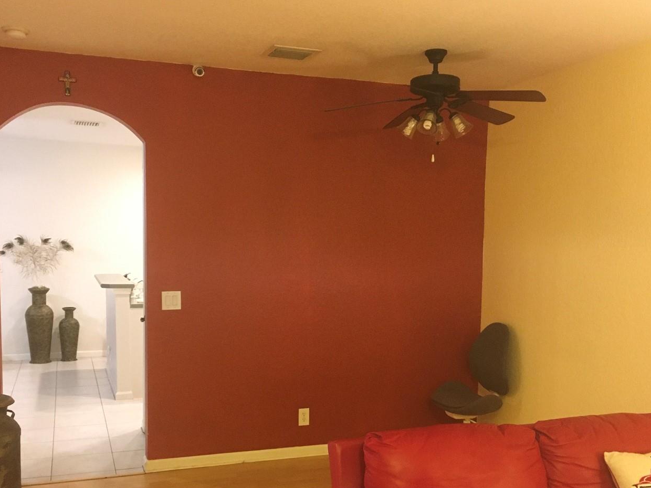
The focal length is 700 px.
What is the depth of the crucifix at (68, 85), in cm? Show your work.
Edge pixels: (67, 70), (67, 96)
True span ≈ 16.6 cm
Span in the image = 96 − 70 = 26 px
Distance from the camera = focal length × true span / span in the image = 700 × 16.6 / 26 = 446.9 cm
